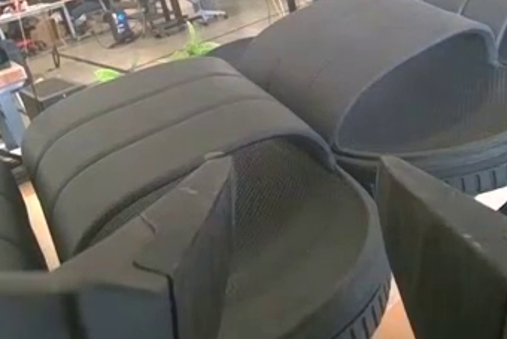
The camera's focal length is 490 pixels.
Question: Work out how much the end effector should move sideways and vertically to point at the strap seen at x=342, y=42. (Unit: cm) Leave out the unit. Use signs: + is right and down.
Answer: 2.5, -1.0

Question: What's the range from the camera to the strap seen at x=342, y=42 (cm)? Leave out the unit.
Answer: 20.4

